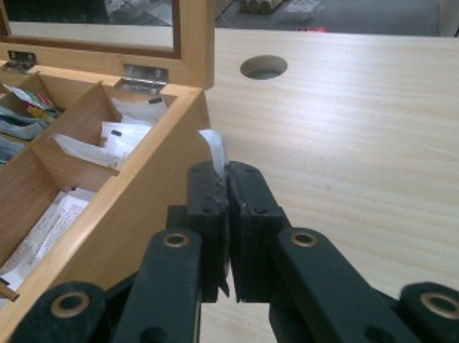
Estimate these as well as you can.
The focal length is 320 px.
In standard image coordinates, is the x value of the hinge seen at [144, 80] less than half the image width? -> yes
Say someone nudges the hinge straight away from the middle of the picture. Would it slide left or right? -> left
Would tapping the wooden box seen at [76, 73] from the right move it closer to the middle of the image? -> no
